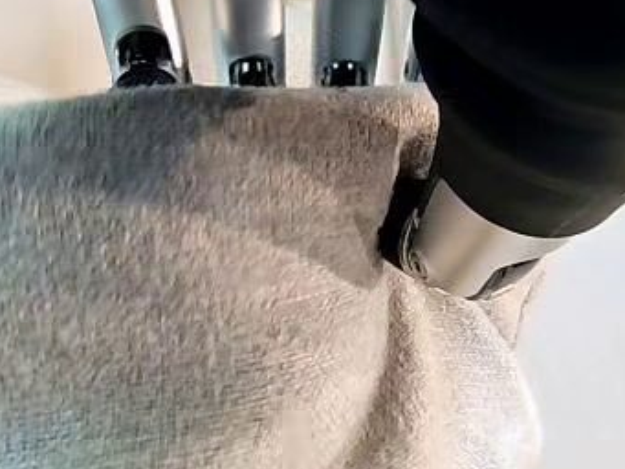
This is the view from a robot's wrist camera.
**Question:** Who's closer to the camera, pixel (x=497, y=184) or pixel (x=143, y=4)?
**Answer:** Pixel (x=497, y=184) sits closer.

**Question:** Which sits in front relative to the camera, pixel (x=131, y=59) or pixel (x=389, y=134)?
**Answer:** Looks like pixel (x=389, y=134).

**Question:** Is pixel (x=493, y=272) less than 0.05 metres from the camera?
**Answer:** No.

**Question:** Pixel (x=512, y=429) closer than pixel (x=226, y=19)?
**Answer:** Yes.

**Question:** How far do you reckon pixel (x=143, y=4) is from pixel (x=131, y=59)?
**Answer:** It's about 0.013 metres.

